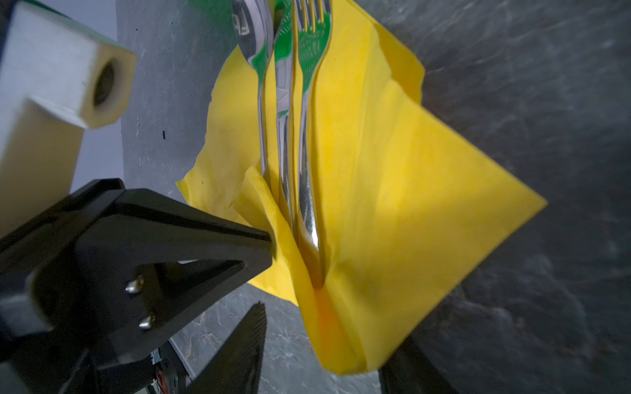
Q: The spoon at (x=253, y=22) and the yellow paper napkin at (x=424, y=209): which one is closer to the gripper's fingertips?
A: The yellow paper napkin.
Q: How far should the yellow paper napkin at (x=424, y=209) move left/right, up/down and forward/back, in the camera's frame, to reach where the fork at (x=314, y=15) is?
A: 0.041 m to the left, then 0.090 m up, then 0.033 m forward.
